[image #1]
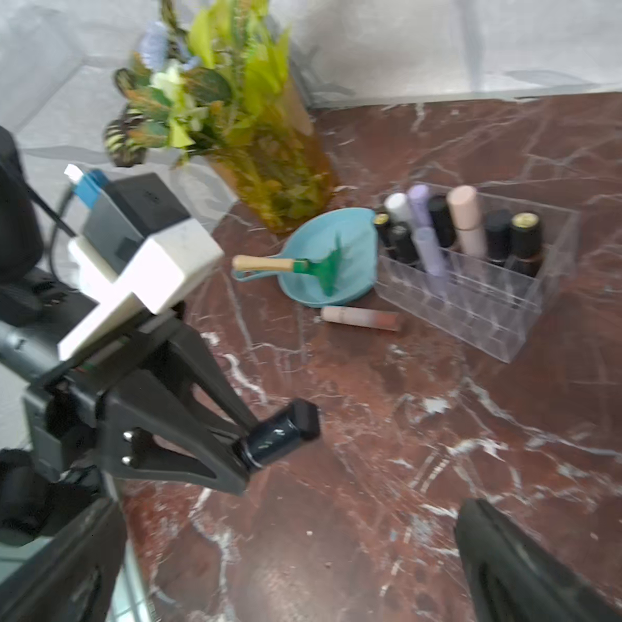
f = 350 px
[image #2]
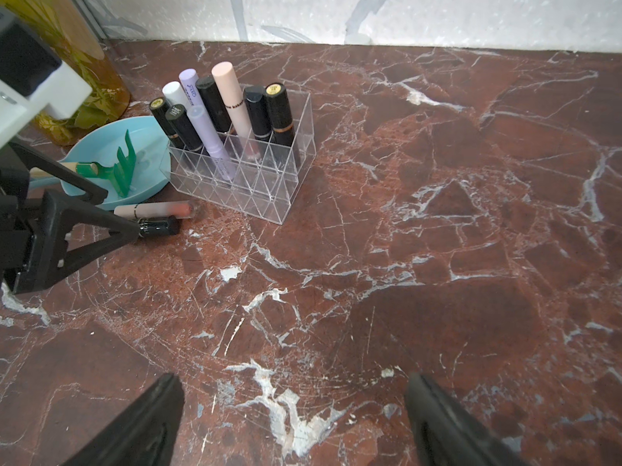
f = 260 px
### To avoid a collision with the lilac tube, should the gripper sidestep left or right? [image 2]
right

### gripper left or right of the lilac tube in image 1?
left

